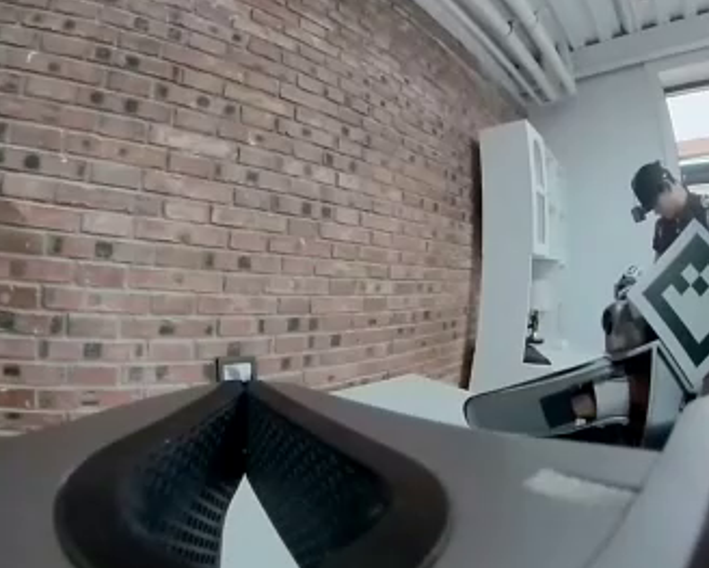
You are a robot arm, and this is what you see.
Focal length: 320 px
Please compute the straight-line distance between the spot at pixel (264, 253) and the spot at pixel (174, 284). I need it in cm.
Around 26.3 cm
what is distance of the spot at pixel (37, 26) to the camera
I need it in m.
Around 0.343 m
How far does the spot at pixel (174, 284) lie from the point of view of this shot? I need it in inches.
Around 26.7 in
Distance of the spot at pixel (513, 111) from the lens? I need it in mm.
Around 2401 mm
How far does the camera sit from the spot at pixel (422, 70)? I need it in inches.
Around 55.5 in
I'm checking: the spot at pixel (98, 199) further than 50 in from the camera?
No
